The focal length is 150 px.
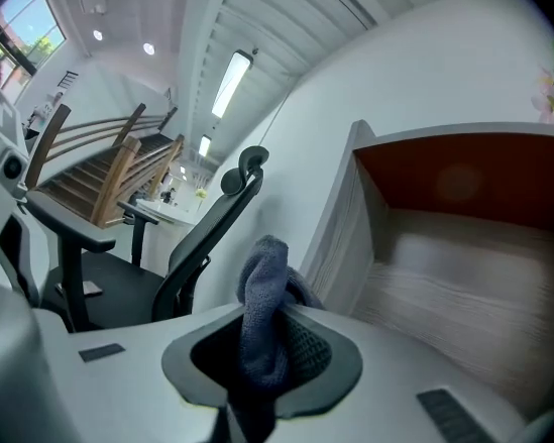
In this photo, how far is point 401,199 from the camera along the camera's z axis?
0.584ft

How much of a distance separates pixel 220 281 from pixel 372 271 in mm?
611

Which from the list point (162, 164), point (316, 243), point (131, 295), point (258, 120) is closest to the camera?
point (316, 243)

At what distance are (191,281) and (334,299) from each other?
0.482 metres

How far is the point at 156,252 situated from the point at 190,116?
10.240 ft

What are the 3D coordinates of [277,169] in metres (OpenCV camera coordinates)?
(0.001, -0.231, 0.657)

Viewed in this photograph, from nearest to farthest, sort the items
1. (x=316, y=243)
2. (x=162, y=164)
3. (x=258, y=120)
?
(x=316, y=243), (x=258, y=120), (x=162, y=164)

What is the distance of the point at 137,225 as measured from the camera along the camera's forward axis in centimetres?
60.6

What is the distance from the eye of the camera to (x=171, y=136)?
11.393 ft

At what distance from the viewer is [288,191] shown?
495mm

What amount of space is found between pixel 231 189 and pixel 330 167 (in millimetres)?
457

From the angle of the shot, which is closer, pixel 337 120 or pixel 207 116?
pixel 337 120

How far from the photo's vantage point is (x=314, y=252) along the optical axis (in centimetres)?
13.3

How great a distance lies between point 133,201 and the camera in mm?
2209

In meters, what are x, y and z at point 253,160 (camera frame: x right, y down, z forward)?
(-0.087, -0.234, 0.565)

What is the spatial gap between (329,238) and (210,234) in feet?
0.960

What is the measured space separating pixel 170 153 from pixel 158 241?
351.2cm

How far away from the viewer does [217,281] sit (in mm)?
653

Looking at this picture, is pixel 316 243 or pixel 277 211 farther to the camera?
pixel 277 211

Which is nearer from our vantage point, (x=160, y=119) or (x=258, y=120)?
(x=258, y=120)

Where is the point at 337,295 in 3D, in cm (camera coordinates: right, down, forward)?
(7.1, 8.5, 16.1)

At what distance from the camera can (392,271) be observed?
6.97 inches

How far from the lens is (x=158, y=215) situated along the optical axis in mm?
726
